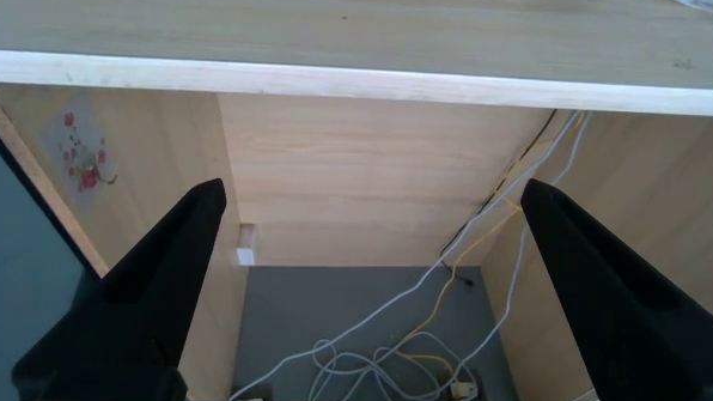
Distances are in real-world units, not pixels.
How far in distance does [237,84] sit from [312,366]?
1.026 metres

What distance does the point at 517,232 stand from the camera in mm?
1104

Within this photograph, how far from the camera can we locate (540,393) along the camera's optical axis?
1.000 m

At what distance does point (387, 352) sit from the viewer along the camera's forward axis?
3.692 ft

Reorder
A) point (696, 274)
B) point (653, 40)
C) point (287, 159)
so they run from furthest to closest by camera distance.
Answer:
point (287, 159), point (696, 274), point (653, 40)

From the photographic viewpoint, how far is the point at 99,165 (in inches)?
14.20

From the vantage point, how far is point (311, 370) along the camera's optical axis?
1078 mm

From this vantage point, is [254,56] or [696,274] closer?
[254,56]

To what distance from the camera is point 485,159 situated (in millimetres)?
992

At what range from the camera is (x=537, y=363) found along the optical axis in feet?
3.321

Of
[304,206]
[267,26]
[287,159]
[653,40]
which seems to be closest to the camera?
[267,26]

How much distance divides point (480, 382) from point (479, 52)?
3.561 feet

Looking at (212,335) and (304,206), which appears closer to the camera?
(212,335)

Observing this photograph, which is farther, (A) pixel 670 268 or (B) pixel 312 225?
(B) pixel 312 225

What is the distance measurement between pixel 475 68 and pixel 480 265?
46.61 inches

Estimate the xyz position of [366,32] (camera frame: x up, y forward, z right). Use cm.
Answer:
(10.2, 24.4, 0.7)

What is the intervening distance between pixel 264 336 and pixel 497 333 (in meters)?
0.687

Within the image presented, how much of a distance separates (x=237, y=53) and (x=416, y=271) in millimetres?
1159

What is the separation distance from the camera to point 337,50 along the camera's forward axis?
0.221 metres

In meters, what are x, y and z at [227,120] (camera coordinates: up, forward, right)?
(0.172, 0.850, -0.275)

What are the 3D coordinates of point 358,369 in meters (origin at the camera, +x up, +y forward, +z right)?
(-0.469, 1.091, 0.008)

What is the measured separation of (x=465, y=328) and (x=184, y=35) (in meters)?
1.162

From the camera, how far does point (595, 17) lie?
307mm
